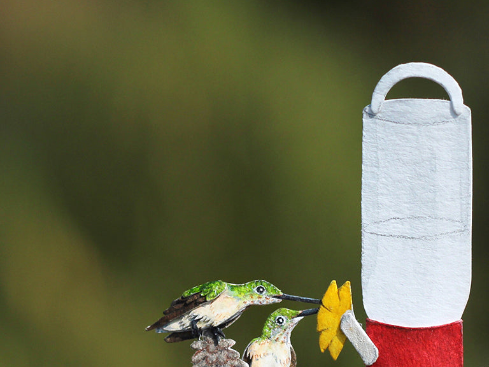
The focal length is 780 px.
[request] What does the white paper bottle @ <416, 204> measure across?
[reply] Best guess: 12 millimeters.
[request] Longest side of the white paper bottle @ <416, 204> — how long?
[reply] Somewhere around 30 millimeters.
